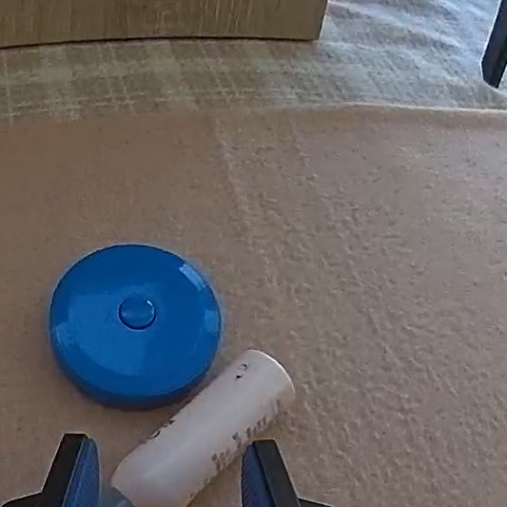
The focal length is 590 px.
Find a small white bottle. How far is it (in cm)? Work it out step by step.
Position in the image: (205, 442)
Endpoints: (158, 429), (208, 485)
Span in pixels = sqrt((208 - 158)^2 + (485 - 429)^2) = 75 px
Actual span ≈ 1.9 cm
Depth = focal length * actual span / span in pixels = 590 * 1.9 / 75 = 14.9 cm
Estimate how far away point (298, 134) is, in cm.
23.2
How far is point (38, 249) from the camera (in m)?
0.190
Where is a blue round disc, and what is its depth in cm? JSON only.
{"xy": [134, 323], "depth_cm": 16.5}
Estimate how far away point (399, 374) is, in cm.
18.3
